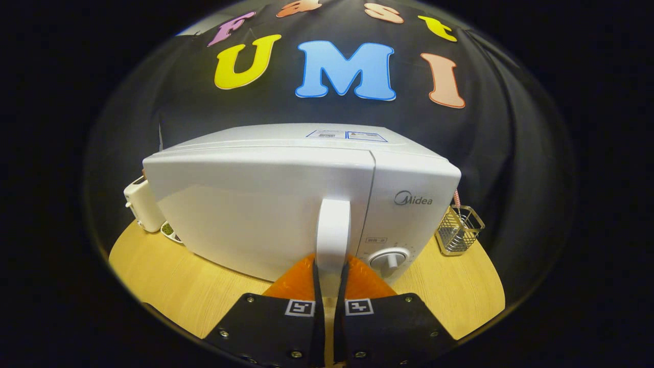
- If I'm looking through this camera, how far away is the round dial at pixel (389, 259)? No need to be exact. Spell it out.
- Fourteen centimetres.
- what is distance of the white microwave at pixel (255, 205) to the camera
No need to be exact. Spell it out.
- Twelve centimetres.
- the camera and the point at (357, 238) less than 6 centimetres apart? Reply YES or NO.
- NO.
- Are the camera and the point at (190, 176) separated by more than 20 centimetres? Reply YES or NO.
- NO.
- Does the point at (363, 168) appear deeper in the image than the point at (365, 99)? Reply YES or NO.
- NO.
